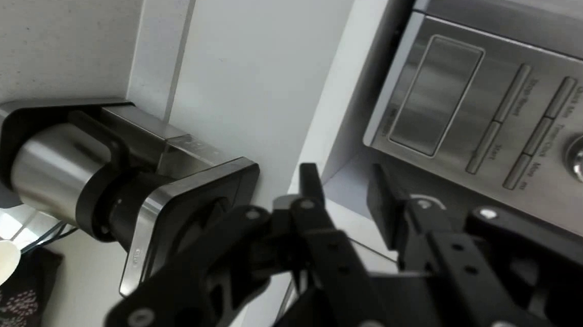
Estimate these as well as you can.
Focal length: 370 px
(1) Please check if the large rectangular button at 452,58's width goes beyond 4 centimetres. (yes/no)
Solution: no
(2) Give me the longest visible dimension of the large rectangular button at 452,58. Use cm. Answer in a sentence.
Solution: The overall length of the large rectangular button at 452,58 works out to 6.9 centimetres.
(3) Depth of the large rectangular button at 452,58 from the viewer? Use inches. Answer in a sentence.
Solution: Along the camera's viewing axis, the large rectangular button at 452,58 is 8.7 inches out.
